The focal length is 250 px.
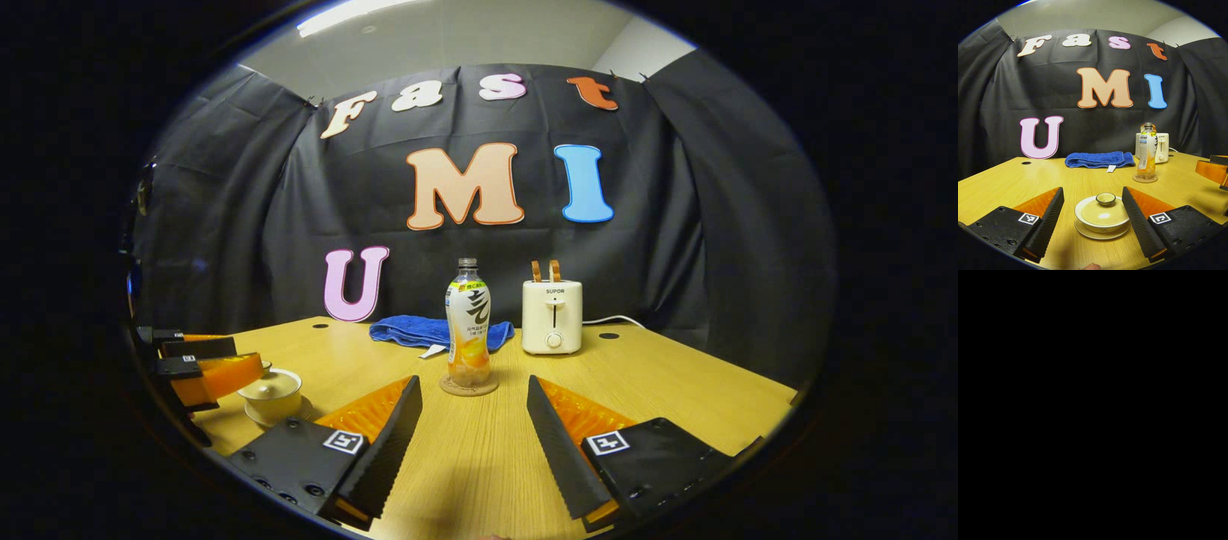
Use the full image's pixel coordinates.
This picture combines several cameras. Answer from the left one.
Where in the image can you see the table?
(674, 391)

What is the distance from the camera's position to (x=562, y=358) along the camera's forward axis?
0.44m

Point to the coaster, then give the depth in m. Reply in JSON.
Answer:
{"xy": [461, 391], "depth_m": 0.319}

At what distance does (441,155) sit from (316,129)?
2.334 feet

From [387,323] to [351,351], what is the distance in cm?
16.4

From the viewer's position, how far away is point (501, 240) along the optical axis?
73.4 cm

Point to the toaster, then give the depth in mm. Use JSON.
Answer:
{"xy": [552, 315], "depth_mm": 450}

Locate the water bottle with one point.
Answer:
[469, 331]

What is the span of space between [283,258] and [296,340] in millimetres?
456

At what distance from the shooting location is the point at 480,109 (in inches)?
29.59

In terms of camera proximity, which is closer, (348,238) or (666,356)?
(666,356)

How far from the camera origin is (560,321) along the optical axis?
1.465 ft

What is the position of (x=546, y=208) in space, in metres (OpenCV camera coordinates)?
(0.208, -0.213, 0.698)

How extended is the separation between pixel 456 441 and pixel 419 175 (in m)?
0.85

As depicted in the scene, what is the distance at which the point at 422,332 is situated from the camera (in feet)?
1.92

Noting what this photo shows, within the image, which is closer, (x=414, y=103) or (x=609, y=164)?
(x=609, y=164)

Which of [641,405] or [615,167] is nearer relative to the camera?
[641,405]

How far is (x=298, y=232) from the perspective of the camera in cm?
76.2

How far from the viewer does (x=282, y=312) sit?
2.438 feet

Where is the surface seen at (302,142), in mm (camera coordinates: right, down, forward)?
(-830, -691, 749)

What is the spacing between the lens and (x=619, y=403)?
24.0 cm
